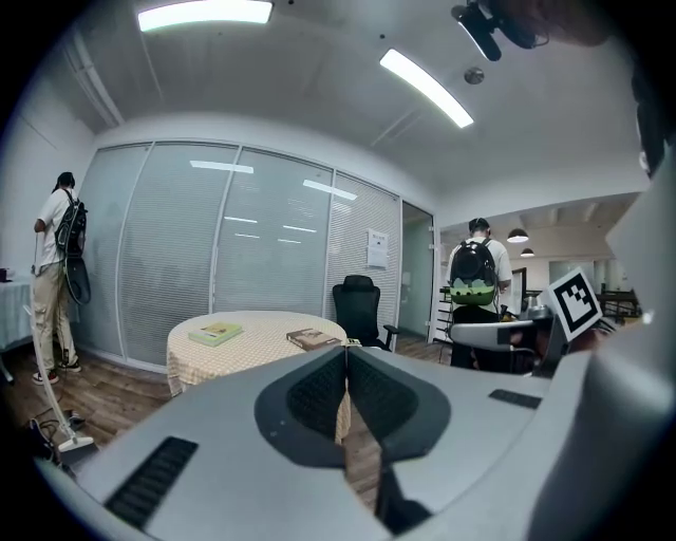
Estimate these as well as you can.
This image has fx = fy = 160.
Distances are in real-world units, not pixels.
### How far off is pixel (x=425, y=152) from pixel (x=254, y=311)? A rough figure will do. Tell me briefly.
From pixel (x=254, y=311) to pixel (x=425, y=152) it is 3.4 metres.

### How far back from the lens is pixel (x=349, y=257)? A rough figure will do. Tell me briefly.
In camera coordinates, pixel (x=349, y=257) has a depth of 1.8 metres.

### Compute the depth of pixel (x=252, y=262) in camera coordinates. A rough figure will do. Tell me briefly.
Pixel (x=252, y=262) appears at a camera distance of 1.3 metres.

